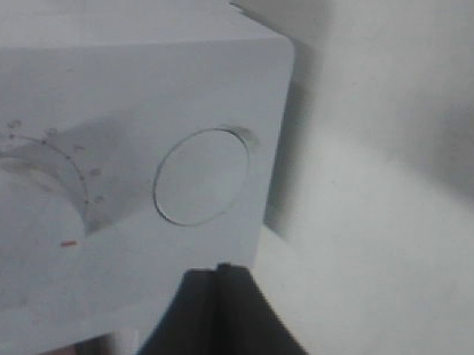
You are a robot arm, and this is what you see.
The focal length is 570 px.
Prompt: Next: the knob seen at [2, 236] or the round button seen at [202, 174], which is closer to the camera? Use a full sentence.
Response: Of the two, the knob seen at [2, 236] and the round button seen at [202, 174], the one nearest the camera is the knob.

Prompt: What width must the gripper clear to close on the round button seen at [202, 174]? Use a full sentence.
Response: The span of the round button seen at [202, 174] from edge to edge is 0.035m.

